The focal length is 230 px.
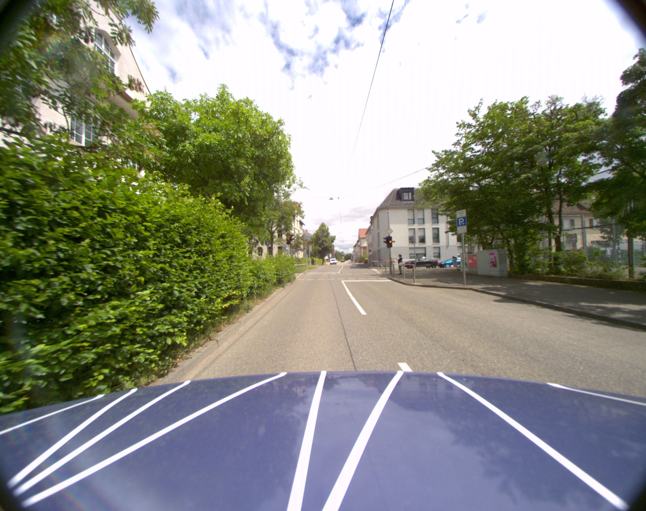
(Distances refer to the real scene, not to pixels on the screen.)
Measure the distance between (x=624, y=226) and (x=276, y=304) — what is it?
485 inches

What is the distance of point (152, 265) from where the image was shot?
2585 millimetres

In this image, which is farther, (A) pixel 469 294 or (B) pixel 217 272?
(A) pixel 469 294

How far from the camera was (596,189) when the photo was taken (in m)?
8.30

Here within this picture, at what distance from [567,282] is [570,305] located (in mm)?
3957

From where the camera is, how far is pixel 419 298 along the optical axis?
8.82 m

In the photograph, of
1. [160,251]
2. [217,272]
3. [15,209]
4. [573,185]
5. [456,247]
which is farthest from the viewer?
[456,247]

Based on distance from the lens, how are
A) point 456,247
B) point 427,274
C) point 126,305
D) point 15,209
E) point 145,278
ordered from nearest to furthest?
1. point 15,209
2. point 126,305
3. point 145,278
4. point 427,274
5. point 456,247

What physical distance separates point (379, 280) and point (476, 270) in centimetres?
620

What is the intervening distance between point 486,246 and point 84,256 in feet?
59.5

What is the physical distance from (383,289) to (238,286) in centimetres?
807

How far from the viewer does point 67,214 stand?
5.93ft

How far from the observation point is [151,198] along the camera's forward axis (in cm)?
271

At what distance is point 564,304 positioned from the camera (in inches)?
275

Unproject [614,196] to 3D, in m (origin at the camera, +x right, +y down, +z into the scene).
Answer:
(9.59, -2.02, 7.50)

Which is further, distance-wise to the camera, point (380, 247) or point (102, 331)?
point (380, 247)

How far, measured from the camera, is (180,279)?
3.22 m

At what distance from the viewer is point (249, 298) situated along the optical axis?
7.21 m

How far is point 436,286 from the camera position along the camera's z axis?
37.1 feet

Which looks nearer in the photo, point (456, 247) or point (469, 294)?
point (469, 294)

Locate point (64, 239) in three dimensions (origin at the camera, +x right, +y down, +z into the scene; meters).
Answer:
(-1.96, -0.14, 1.72)

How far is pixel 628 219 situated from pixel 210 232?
12.9 meters

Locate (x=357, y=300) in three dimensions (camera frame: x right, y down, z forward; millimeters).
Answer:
(1245, 1591, 8542)
